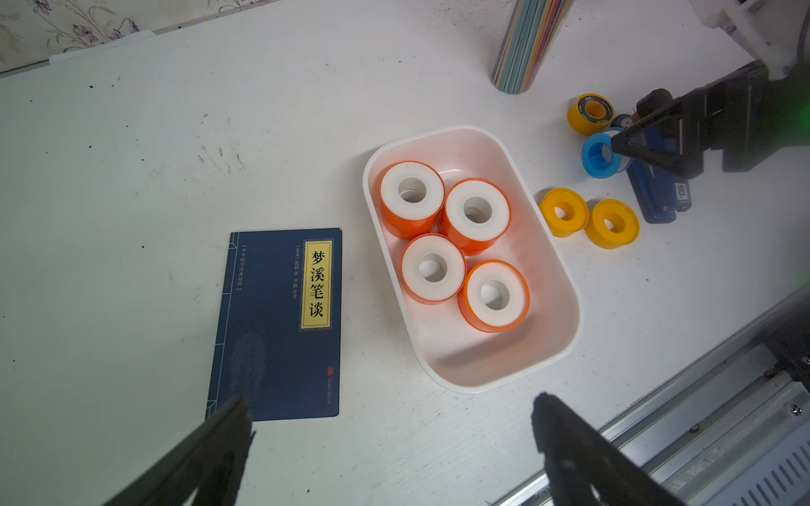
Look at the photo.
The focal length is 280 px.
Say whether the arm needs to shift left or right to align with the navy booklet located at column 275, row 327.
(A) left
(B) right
(A) left
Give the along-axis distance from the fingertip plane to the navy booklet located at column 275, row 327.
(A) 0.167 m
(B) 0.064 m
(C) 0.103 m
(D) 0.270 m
(A) 0.167 m
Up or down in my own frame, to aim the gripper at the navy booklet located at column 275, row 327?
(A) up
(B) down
(B) down
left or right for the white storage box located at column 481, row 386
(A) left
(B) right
(B) right
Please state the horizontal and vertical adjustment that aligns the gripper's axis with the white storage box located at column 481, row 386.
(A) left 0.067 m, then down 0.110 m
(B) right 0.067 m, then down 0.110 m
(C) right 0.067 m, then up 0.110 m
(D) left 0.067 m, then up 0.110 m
(B) right 0.067 m, then down 0.110 m
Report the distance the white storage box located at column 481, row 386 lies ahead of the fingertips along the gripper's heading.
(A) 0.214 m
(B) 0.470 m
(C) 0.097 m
(C) 0.097 m
